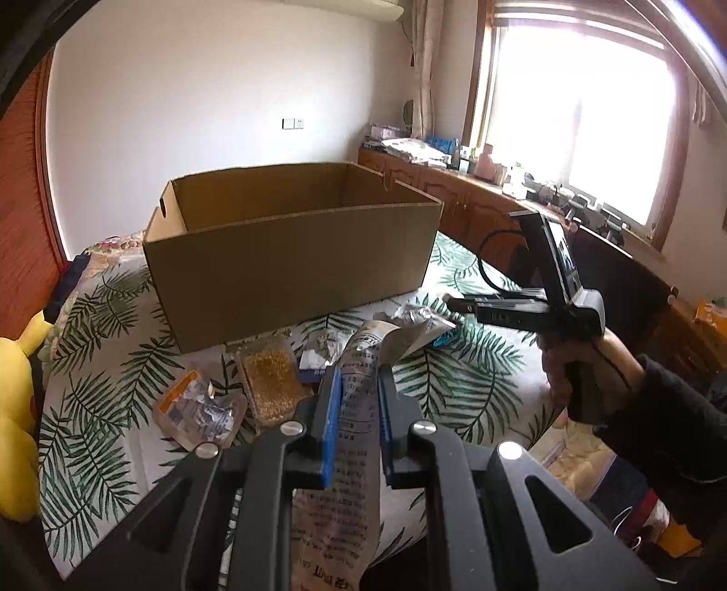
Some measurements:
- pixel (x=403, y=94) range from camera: 1923 mm
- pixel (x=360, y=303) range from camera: 323 mm
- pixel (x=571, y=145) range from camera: 1104 mm
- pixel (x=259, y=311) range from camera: 251 mm
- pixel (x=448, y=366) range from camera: 265 mm
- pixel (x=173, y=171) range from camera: 1435 mm
